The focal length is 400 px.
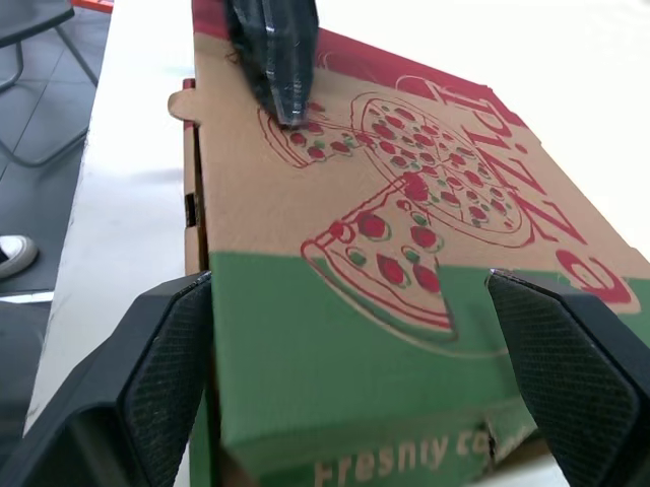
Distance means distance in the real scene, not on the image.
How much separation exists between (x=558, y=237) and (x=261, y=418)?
0.519 feet

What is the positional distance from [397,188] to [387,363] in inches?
3.05

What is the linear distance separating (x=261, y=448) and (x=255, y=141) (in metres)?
0.10

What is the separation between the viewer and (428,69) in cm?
26.1

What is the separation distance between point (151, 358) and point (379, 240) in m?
0.08

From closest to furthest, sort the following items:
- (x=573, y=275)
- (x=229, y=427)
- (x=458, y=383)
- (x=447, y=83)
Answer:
(x=229, y=427)
(x=458, y=383)
(x=573, y=275)
(x=447, y=83)

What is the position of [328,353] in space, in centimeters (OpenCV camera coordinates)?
(0.1, 2.4, 9.0)

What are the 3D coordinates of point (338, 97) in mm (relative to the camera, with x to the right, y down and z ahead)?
(6, -69, 184)

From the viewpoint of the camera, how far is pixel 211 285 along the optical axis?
0.299ft

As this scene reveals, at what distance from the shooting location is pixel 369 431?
0.09m

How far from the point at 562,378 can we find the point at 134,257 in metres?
0.20

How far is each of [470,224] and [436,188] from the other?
0.02 metres

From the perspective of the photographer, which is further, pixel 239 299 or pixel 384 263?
pixel 384 263

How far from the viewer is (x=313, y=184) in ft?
0.43

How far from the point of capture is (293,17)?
14.2cm

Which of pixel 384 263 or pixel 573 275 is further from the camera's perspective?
pixel 573 275

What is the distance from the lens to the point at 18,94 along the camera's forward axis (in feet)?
3.61

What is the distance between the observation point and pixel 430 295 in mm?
115

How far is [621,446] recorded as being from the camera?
60mm

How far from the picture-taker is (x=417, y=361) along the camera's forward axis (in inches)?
3.83

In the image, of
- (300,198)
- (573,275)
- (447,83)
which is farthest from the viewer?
(447,83)

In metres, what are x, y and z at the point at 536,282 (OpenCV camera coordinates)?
(0.046, 0.008, 0.087)
